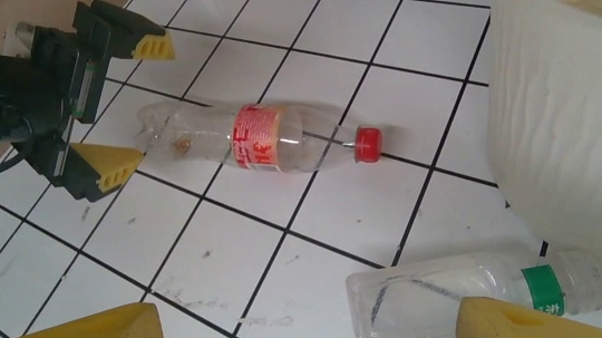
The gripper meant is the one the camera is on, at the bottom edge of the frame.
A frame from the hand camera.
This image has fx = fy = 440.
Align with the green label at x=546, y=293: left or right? right
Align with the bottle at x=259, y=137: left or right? left
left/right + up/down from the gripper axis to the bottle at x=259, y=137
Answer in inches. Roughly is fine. 1 left, 3 down
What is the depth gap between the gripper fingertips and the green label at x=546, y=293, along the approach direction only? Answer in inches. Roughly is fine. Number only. 6
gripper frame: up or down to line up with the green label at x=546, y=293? down
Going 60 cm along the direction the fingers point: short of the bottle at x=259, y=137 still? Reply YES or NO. NO
